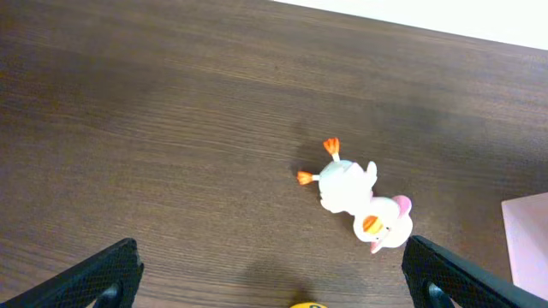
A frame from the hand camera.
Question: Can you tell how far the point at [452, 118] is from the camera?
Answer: roughly 38.4 cm

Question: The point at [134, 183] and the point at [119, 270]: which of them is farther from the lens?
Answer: the point at [134, 183]

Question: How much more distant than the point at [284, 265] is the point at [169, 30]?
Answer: roughly 9.0 cm

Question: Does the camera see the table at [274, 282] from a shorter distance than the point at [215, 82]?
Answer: yes

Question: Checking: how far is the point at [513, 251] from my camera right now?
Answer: roughly 32.1 cm

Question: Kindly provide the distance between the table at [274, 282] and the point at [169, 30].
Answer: roughly 35.5 cm

